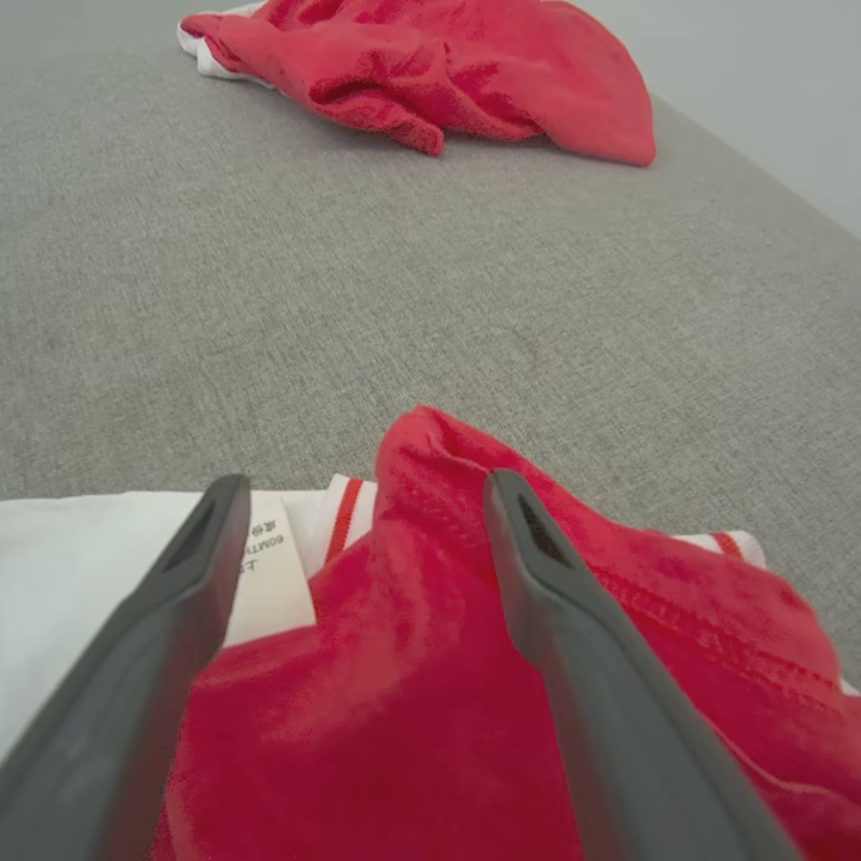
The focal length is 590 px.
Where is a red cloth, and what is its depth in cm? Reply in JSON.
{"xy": [498, 67], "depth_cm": 26.5}
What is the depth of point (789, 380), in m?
0.201
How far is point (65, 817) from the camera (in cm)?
5.4
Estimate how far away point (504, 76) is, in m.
0.266
